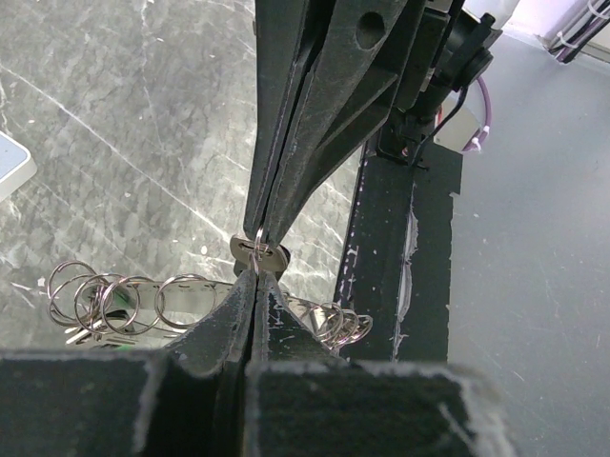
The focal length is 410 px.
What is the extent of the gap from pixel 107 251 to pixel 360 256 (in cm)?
24.8

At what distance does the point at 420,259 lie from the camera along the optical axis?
448 mm

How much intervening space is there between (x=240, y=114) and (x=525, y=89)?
0.451 m

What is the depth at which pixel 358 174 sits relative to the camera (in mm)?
487

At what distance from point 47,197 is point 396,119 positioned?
403 mm

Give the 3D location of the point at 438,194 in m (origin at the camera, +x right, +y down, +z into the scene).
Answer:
(0.157, -0.040, 0.498)

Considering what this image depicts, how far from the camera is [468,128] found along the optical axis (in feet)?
1.863

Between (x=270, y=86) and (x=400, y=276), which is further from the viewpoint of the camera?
(x=400, y=276)

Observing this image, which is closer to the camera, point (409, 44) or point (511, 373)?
point (409, 44)

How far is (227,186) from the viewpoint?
0.429 m

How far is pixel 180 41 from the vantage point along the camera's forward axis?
50.7cm

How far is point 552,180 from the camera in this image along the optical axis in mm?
565

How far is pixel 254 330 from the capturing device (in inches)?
3.57

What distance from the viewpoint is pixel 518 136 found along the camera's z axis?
1.932ft

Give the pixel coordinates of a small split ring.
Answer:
[258, 246]

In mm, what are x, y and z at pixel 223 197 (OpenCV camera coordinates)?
(-85, -32, 422)

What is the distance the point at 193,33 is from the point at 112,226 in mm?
289

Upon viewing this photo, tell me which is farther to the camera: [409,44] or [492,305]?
[492,305]
